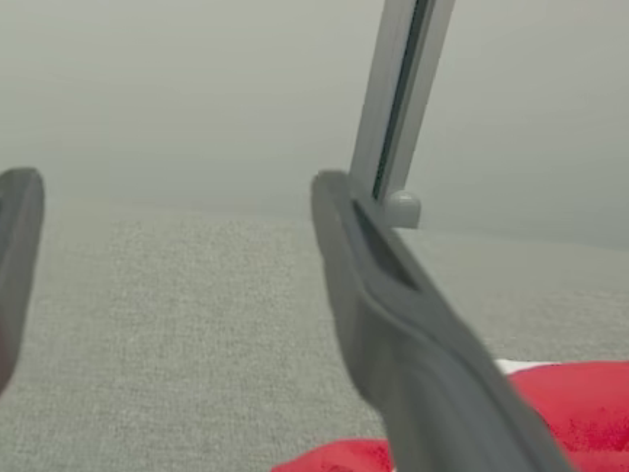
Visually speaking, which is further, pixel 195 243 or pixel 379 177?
pixel 379 177

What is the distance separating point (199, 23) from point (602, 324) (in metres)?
0.469

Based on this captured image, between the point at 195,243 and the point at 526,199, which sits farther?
the point at 526,199

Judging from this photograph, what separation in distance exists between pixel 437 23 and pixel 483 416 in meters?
0.711

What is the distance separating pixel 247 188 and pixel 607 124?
39.2 cm

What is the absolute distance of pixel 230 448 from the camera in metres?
0.306

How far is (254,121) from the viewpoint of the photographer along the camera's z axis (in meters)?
0.774

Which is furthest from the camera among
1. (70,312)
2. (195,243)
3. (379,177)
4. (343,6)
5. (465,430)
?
(379,177)

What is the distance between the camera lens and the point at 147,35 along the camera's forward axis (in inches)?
27.98

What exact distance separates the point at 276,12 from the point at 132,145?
21.9 centimetres

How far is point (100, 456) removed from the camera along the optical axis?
28.8 cm

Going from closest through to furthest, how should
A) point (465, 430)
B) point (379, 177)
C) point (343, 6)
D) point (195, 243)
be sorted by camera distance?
point (465, 430), point (195, 243), point (343, 6), point (379, 177)

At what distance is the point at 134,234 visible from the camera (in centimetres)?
45.1

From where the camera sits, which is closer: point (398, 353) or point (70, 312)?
point (398, 353)

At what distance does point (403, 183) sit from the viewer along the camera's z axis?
0.838 m

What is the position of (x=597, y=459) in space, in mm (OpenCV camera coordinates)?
(89, 71, 258)

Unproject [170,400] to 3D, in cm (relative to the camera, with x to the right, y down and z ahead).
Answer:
(-6.4, 7.3, 32.2)

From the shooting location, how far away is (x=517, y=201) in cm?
86.0

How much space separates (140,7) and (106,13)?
3.6 cm

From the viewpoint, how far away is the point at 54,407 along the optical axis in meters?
0.306

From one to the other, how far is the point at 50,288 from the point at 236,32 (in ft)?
1.372

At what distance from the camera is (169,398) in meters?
0.324

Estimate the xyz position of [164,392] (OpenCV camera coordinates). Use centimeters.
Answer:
(-6.8, 7.0, 32.5)
